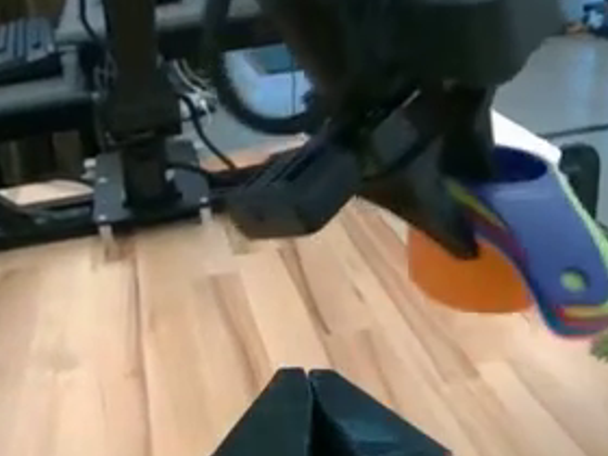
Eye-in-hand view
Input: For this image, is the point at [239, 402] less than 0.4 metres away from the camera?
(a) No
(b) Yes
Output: a
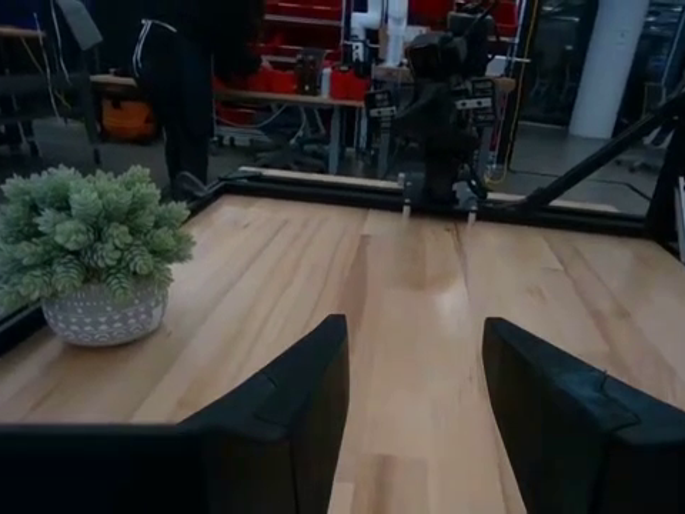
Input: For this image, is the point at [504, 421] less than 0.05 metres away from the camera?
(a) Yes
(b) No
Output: b
